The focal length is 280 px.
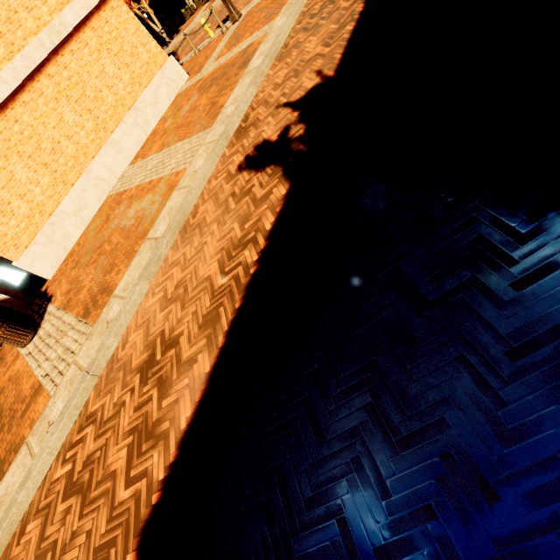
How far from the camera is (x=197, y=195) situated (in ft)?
17.8

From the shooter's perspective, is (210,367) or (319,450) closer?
(319,450)

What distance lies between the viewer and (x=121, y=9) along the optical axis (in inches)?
374

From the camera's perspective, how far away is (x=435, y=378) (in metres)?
1.86

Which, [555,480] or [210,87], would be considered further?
[210,87]

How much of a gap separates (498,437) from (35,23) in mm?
13136

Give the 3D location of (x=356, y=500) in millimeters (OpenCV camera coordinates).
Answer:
(490, 1408, 1792)

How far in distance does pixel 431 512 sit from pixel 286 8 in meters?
10.9

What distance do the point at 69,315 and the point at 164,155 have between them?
473 centimetres

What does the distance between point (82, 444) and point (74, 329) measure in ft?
8.09

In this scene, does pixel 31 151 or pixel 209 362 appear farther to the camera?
pixel 31 151

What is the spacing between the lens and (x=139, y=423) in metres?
3.30

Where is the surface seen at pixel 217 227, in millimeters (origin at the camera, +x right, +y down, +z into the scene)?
(-999, -846, 4473)

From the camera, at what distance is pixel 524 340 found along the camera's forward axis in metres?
1.70

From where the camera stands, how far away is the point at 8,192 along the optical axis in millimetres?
7711

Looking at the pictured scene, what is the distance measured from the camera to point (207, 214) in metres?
4.86

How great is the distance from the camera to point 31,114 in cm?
796

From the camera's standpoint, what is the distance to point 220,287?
12.1 feet

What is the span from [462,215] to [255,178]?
3132 mm

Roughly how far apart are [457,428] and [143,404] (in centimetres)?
331

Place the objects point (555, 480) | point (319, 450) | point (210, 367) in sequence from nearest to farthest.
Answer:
point (555, 480) → point (319, 450) → point (210, 367)

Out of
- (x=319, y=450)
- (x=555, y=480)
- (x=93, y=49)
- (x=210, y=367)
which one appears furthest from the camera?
(x=93, y=49)

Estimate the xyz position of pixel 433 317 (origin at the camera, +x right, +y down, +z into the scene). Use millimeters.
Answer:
(1123, 272, 2047)
